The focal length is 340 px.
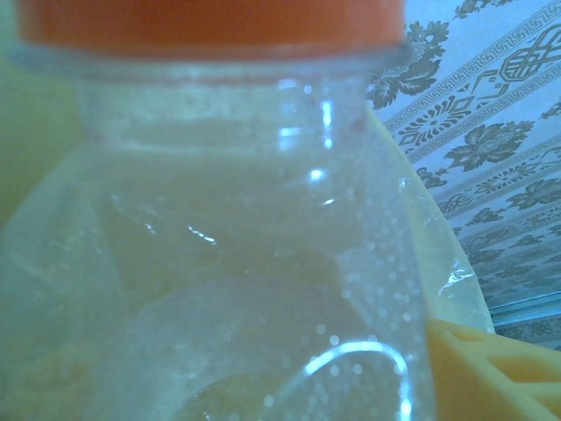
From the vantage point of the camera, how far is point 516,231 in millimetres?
469

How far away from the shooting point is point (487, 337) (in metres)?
0.08

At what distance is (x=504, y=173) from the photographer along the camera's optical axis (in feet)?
1.13

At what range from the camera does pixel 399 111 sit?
0.26 m

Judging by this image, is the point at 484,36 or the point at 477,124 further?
the point at 477,124

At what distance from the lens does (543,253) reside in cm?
55.8

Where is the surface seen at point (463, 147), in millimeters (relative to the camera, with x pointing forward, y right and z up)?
(304, 161, 57)

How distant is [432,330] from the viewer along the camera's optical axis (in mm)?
82

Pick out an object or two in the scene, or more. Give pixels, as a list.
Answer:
- orange-capped bottle (219, 263)

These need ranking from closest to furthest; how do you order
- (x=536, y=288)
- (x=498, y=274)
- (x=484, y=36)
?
1. (x=484, y=36)
2. (x=498, y=274)
3. (x=536, y=288)

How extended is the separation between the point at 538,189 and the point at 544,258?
277 millimetres

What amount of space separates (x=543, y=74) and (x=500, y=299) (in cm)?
73.4

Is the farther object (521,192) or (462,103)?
(521,192)

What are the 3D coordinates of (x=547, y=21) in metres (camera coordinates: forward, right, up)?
(0.204, 0.159, 0.114)

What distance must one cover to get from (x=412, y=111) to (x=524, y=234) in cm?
34.8

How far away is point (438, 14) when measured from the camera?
0.20m

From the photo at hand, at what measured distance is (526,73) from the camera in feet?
0.78

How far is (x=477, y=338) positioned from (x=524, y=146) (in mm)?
303
